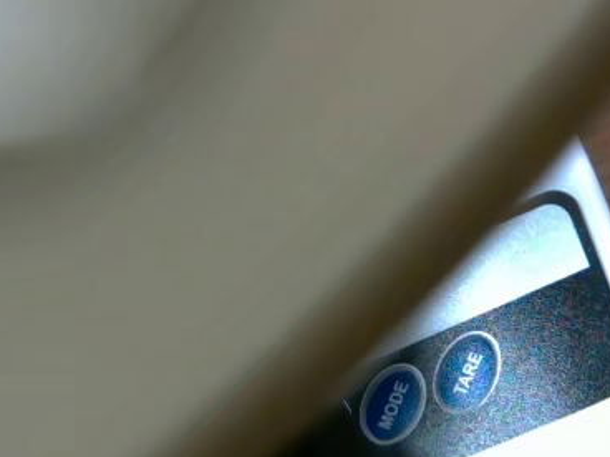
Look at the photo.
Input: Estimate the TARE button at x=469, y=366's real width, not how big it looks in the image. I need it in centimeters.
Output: 1.1 cm
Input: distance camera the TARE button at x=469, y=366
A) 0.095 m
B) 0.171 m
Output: A) 0.095 m
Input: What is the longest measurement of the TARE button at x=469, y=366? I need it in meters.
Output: 0.015 m
